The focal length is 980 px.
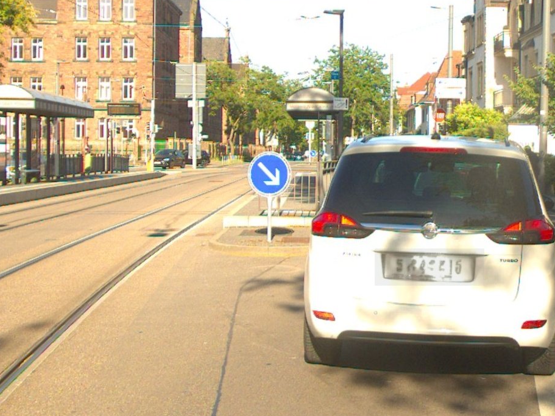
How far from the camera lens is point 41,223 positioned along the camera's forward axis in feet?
69.8

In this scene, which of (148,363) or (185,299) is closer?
(148,363)

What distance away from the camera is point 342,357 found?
21.2ft

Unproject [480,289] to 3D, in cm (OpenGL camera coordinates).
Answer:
(132, -51, -633)

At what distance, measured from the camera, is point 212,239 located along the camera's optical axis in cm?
1702

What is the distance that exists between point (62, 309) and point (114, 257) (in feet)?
15.3

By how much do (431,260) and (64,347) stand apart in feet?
10.4

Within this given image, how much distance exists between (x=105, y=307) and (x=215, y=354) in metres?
2.61

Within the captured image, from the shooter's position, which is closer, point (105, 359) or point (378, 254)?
point (378, 254)

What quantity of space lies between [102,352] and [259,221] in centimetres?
1010

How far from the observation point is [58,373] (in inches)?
279

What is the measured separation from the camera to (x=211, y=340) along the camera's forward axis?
814 cm

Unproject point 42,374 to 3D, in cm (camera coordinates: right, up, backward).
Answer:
(-160, -109, -708)

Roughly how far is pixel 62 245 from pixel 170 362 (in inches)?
363

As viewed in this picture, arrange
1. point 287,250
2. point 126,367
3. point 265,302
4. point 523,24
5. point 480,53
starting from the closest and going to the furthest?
1. point 126,367
2. point 265,302
3. point 287,250
4. point 523,24
5. point 480,53

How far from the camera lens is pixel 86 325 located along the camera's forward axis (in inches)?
353

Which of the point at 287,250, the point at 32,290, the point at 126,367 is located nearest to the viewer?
the point at 126,367

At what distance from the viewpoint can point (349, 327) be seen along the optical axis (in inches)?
253

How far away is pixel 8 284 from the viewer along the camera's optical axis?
11659 mm

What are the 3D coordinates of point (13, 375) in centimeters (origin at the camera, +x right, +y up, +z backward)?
(-182, -110, -717)

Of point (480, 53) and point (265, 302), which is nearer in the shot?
point (265, 302)

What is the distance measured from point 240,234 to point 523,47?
153 feet

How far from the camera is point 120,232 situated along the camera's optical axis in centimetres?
1884
